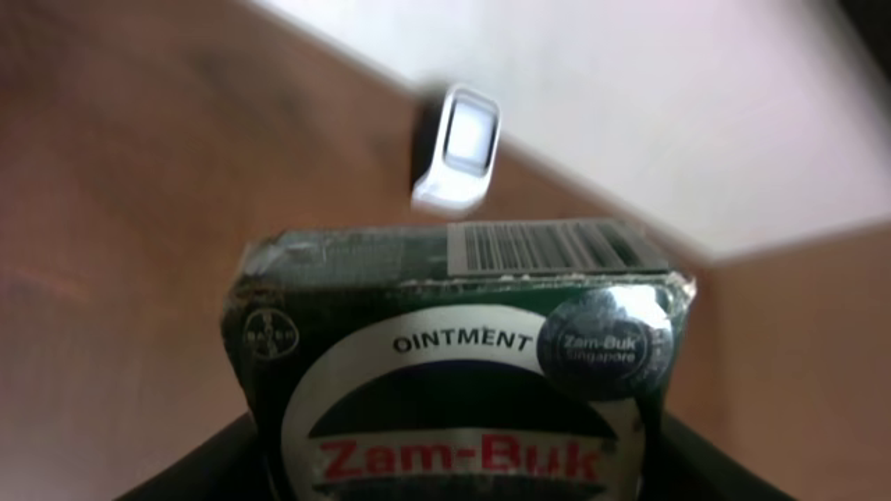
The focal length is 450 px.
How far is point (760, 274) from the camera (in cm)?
95.1
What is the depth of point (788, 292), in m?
0.897
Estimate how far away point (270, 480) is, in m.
0.077
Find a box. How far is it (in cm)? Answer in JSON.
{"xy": [453, 352], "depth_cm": 6.3}
